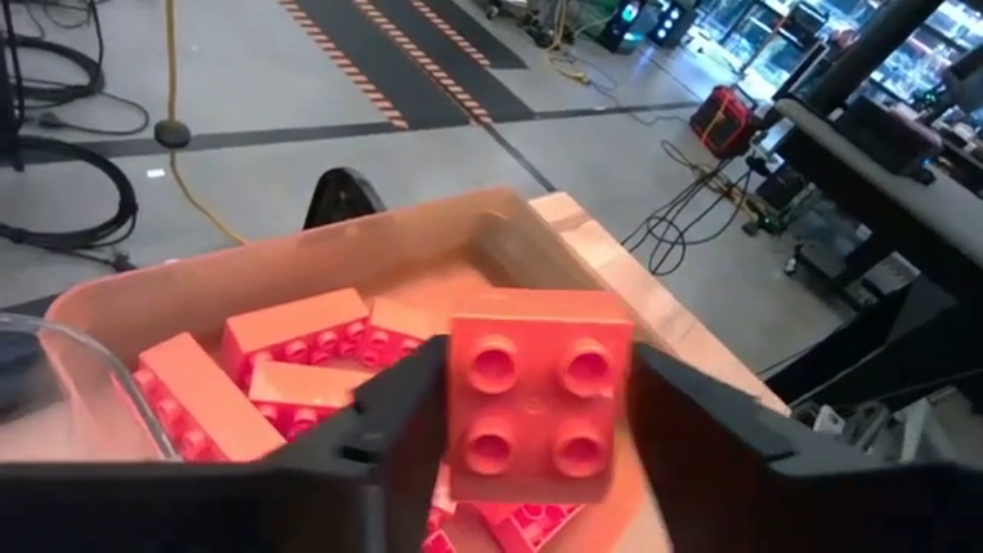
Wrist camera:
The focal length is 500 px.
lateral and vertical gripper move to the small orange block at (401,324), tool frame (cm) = 5.8 left / 5.2 down
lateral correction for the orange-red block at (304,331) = left
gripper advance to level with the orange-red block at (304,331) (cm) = 10.5
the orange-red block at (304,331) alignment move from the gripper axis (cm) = 9.6 left / 4.1 down
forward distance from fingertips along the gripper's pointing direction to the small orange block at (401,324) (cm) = 13.4
